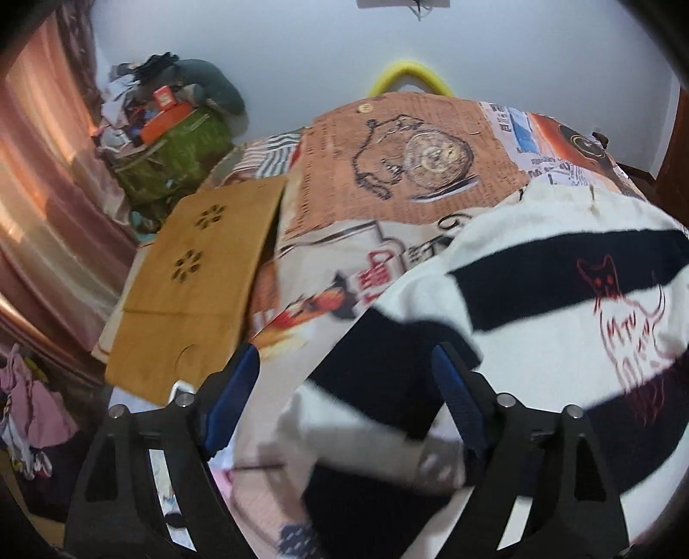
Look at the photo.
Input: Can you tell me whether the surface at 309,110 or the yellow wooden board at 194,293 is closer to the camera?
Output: the yellow wooden board at 194,293
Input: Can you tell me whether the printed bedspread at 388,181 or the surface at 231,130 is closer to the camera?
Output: the printed bedspread at 388,181
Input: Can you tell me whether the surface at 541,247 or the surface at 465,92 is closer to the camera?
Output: the surface at 541,247
